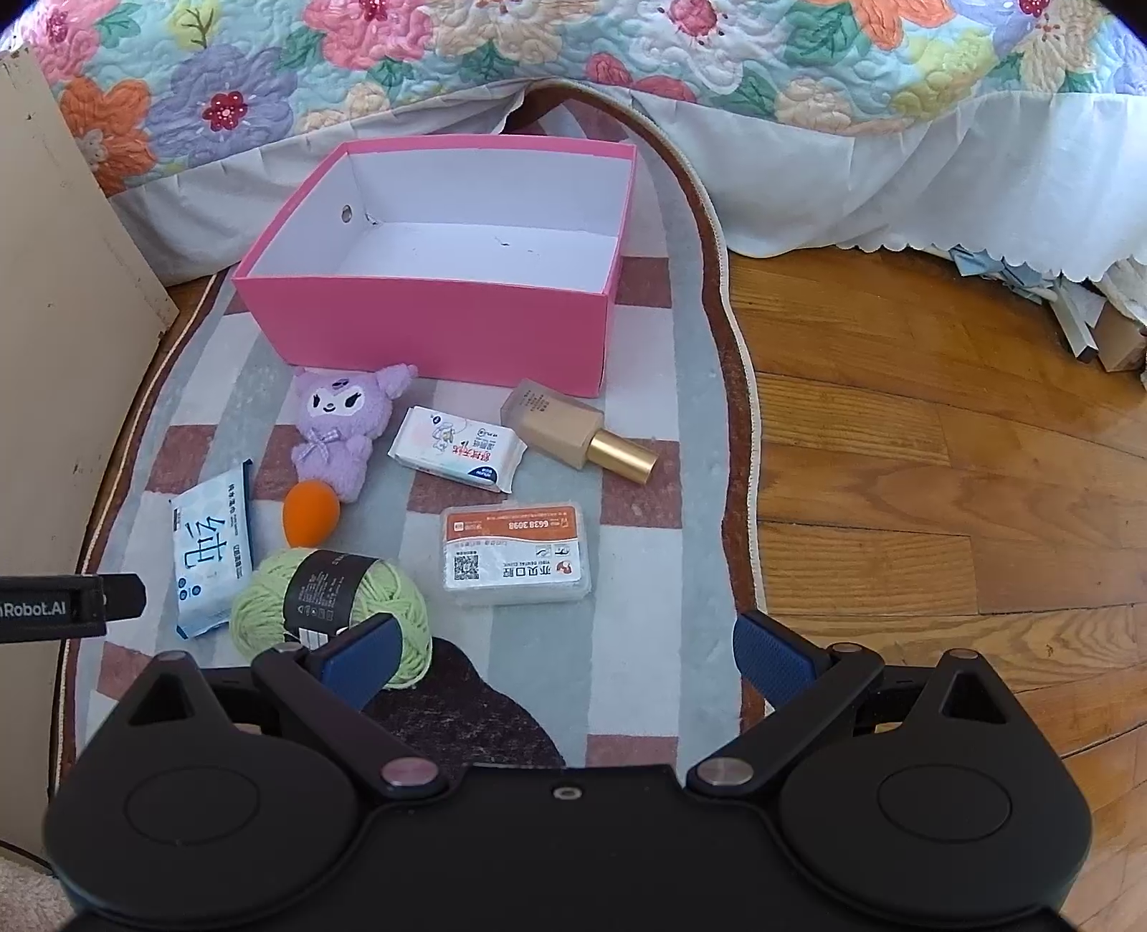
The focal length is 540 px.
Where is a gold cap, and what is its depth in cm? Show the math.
Position in the image: (611, 451)
Edge pixels: (590, 442), (651, 470)
Apparent size = √((651 − 590)² + (470 − 442)²) = 67 px
Real size ≈ 4.4 cm
Depth = focal length × real size ÷ apparent size = 540 × 4.4 ÷ 67 = 35.5 cm
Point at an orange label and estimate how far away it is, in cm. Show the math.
Position in the image: (547, 522)
Edge pixels: (446, 526), (576, 523)
Apparent size = √((576 − 446)² + (526 − 523)²) = 130 px
Real size ≈ 7.9 cm
Depth = focal length × real size ÷ apparent size = 540 × 7.9 ÷ 130 = 32.8 cm
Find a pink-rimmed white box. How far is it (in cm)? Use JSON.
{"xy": [459, 257], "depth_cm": 46.5}
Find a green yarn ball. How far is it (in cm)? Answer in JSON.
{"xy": [384, 590], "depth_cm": 27.1}
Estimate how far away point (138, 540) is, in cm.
34.6
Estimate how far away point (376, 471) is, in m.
0.371
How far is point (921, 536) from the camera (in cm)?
35.7
